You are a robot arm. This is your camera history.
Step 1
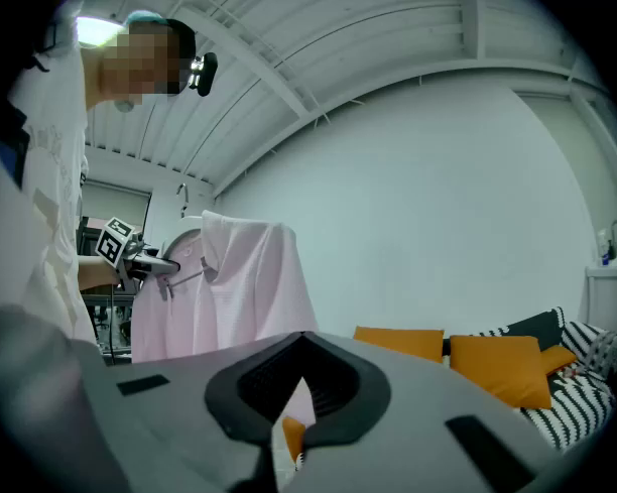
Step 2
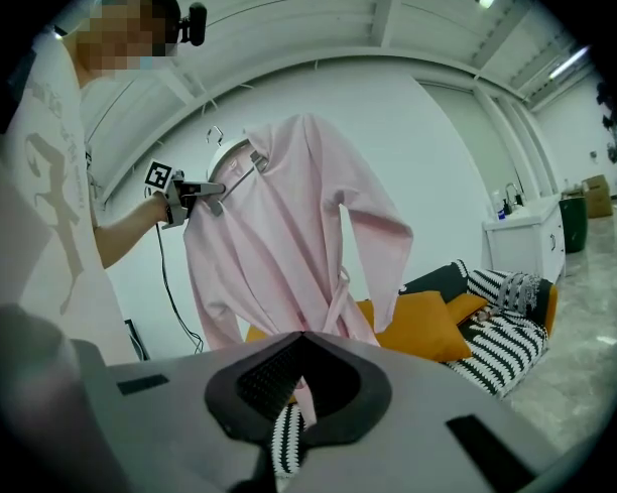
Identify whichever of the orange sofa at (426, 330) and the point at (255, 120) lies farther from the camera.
the point at (255, 120)
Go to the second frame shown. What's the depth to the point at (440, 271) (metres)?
approx. 0.765 m
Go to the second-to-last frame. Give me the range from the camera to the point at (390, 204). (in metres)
approx. 0.894 m
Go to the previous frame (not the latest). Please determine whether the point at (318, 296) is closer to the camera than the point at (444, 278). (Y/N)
N
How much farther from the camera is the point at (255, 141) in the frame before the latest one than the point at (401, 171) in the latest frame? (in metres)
0.686 m
